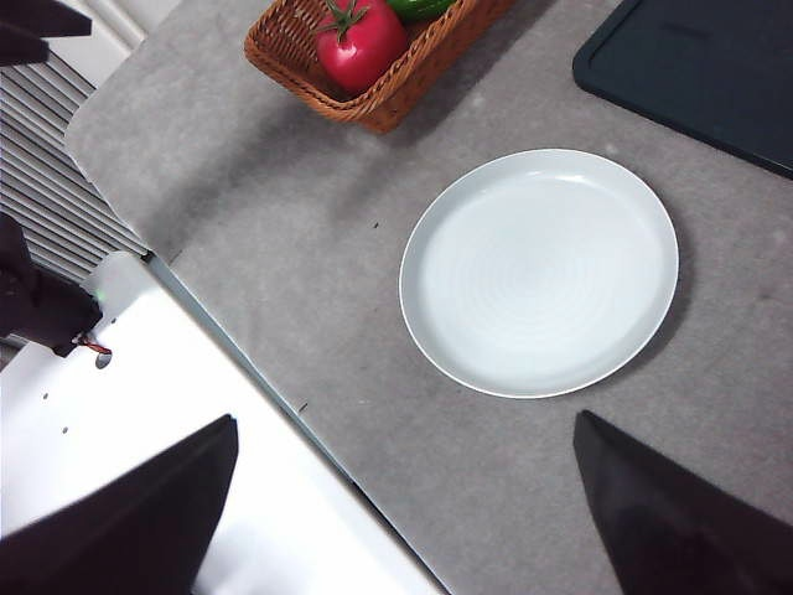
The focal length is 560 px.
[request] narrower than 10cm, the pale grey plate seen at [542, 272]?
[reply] no
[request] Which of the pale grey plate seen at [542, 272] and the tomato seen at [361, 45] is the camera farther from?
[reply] tomato
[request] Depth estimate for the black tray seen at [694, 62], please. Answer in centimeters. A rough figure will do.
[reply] 41
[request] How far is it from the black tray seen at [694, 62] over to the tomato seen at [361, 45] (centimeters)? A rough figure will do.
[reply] 25
